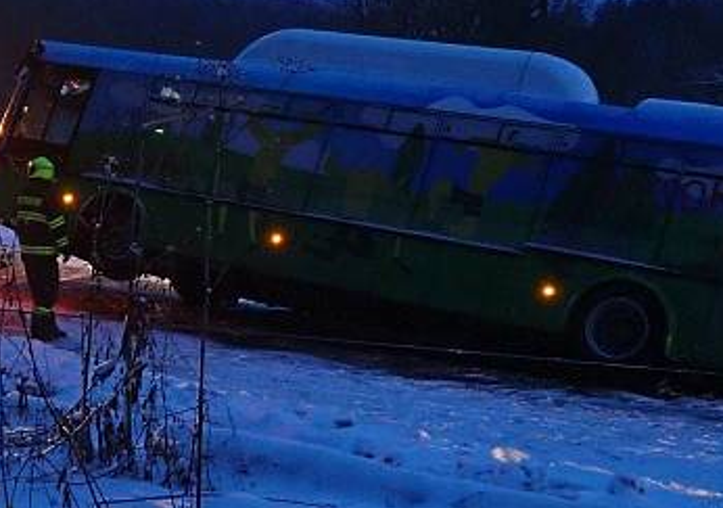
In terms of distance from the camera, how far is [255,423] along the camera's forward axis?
6.61 metres

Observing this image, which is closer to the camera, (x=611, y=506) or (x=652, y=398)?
(x=611, y=506)

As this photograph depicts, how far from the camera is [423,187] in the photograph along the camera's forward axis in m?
12.1

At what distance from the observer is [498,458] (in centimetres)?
626

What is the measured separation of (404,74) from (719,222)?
12.7ft

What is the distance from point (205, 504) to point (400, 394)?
4.64 metres

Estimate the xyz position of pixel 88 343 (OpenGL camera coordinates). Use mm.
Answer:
(-1314, -434, -5172)

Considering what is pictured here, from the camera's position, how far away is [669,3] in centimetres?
6544

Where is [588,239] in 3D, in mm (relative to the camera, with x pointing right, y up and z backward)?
(2315, 153, -11605)

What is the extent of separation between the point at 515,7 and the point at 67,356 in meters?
28.6

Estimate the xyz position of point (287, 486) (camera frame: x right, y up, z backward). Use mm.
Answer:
(-361, -1114, -5256)

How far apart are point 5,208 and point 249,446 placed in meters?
9.40

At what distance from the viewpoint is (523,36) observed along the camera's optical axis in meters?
35.5

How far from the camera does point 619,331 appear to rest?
1163 centimetres

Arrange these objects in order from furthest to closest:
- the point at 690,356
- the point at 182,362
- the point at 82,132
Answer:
the point at 82,132, the point at 690,356, the point at 182,362

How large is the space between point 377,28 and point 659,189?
25.2m

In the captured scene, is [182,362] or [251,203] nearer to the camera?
[182,362]

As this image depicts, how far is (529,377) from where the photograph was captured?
451 inches

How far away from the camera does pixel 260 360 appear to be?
34.4 feet

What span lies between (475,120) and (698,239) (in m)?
2.60

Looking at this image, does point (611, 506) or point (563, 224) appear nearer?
point (611, 506)

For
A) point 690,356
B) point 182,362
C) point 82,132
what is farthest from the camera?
point 82,132

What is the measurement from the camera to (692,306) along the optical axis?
11312 mm
